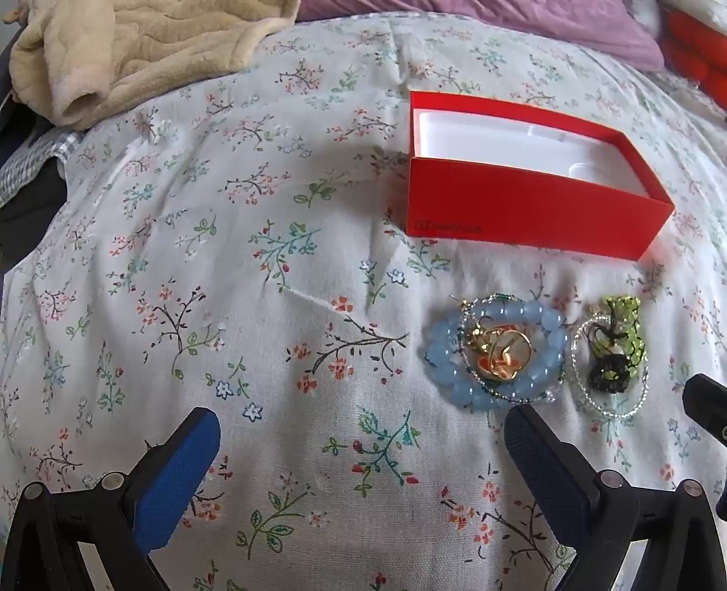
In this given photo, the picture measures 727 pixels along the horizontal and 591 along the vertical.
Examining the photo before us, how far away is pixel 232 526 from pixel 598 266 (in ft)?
0.830

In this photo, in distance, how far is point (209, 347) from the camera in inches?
6.48

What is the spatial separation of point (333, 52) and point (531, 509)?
461mm

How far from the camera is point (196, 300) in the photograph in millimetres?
184

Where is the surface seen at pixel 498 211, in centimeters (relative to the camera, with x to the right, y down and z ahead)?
(7.6, -5.4, 17.4)

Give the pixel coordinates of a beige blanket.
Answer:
[136,49]

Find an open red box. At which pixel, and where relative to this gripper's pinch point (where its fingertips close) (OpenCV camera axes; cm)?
[536,213], offset (10.0, -8.8, 3.8)

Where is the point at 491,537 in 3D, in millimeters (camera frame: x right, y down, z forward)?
(55, 99, 110)

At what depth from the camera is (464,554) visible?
0.106 m

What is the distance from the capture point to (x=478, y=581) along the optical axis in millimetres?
98

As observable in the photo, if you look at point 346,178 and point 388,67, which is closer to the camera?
point 346,178

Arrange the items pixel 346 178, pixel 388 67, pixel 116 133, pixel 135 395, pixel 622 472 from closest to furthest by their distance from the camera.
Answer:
pixel 622 472, pixel 135 395, pixel 346 178, pixel 388 67, pixel 116 133

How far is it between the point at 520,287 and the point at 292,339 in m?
0.129

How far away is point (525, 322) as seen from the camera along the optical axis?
0.542 ft

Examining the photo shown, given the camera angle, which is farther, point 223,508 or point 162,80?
point 162,80

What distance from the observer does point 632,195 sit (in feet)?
0.461

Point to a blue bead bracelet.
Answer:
(495, 390)

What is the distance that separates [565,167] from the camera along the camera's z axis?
0.187 metres

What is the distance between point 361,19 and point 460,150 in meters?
0.394

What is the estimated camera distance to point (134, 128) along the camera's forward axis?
1.164 feet
